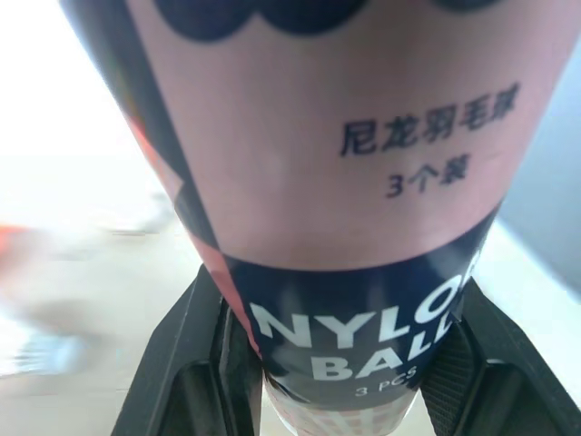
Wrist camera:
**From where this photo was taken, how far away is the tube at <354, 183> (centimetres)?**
3.8 centimetres.

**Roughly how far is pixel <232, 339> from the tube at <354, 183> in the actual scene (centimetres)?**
3.8 centimetres.

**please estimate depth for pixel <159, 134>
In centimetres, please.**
4.0 centimetres.

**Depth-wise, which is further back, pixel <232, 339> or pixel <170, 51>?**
Pixel <232, 339>.

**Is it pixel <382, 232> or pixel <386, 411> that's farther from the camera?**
Pixel <386, 411>.

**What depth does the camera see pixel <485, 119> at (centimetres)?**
3.6 centimetres.

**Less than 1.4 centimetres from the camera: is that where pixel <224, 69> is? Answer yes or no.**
No.

